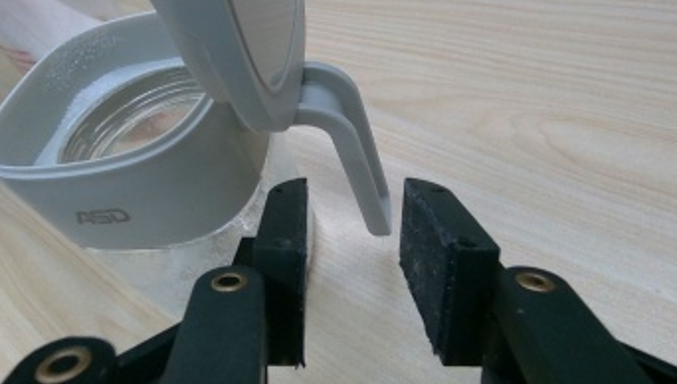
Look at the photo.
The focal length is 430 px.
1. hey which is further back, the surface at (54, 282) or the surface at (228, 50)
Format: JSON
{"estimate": "surface at (54, 282)"}
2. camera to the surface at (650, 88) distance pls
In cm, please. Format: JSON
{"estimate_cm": 22.1}
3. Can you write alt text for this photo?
Two black gripper jaws reach toward the handle of a grey-topped ASD container on a light wood-grain surface.
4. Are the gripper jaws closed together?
No, there is an open gap between the two jaws.
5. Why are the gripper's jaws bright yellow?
The gripper's jaws are actually black, not bright yellow.
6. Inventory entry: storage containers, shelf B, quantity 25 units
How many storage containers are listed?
The inventory entry lists 25 units.
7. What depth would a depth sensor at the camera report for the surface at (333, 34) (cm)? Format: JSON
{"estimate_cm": 30.6}
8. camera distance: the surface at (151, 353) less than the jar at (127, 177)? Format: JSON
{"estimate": true}
